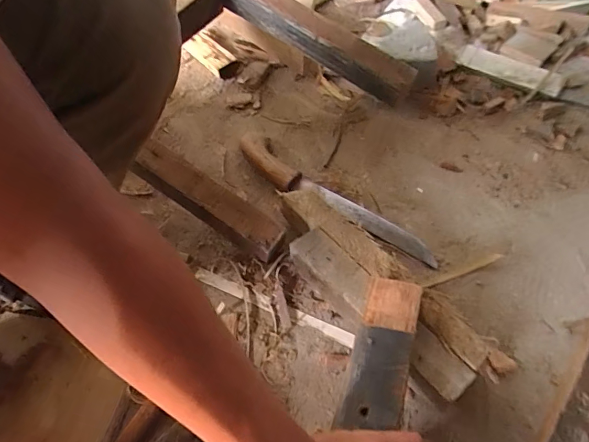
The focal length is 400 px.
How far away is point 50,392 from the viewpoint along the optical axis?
18.27 inches

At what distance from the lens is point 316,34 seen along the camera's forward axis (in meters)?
0.639

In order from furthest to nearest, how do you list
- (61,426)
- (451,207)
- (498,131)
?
1. (498,131)
2. (451,207)
3. (61,426)

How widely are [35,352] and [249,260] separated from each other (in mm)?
274

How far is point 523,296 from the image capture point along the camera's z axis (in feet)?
1.625

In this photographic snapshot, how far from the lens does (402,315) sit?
407 mm

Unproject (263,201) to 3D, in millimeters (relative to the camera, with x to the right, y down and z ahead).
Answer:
(-45, -29, 624)

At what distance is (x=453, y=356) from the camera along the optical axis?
1.319 feet

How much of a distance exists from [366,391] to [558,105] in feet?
1.974

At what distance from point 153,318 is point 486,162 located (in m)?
0.567

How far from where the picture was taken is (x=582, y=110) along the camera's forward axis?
65.4 centimetres

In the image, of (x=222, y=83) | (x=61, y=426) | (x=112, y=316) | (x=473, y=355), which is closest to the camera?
(x=112, y=316)

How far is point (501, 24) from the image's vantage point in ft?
2.550

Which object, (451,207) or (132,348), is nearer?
(132,348)

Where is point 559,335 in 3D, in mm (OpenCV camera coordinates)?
(320, 138, 462)

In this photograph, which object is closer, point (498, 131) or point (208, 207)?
point (208, 207)

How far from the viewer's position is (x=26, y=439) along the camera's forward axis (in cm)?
43.5

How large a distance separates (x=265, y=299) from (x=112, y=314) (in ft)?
1.078

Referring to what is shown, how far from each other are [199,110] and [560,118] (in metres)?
0.626

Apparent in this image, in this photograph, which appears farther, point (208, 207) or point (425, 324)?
point (208, 207)

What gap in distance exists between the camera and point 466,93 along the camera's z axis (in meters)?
0.697

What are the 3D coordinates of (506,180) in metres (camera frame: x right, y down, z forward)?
(0.322, -0.061, 0.594)

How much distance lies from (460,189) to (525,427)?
1.082 feet
